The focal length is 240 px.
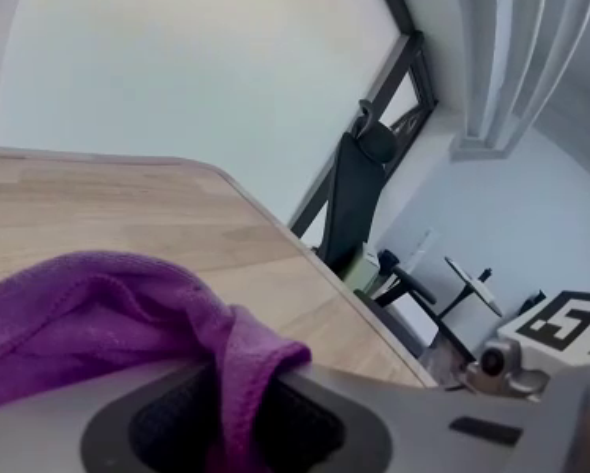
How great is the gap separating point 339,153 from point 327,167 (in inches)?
31.56

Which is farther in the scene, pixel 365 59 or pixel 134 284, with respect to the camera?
pixel 365 59

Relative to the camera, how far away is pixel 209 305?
0.096 m

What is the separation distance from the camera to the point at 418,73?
157.3 cm

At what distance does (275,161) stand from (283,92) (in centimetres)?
34.4

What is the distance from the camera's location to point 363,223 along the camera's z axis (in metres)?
1.010

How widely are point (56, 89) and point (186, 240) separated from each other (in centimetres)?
61.1

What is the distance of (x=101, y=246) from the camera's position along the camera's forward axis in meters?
0.154

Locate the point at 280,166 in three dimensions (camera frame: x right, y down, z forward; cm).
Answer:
(-6.9, -36.5, 121.9)

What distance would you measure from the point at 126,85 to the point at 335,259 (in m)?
0.865

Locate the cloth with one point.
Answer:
(74, 327)

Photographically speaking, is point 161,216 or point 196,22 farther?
point 196,22

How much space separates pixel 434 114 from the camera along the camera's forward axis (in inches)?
81.34

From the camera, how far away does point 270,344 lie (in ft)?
0.290

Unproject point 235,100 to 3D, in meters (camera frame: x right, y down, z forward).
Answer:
(-0.196, -0.507, 0.787)

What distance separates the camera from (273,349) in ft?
0.280

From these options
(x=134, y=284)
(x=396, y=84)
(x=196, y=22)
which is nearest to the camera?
(x=134, y=284)

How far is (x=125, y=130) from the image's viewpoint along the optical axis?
0.558 meters
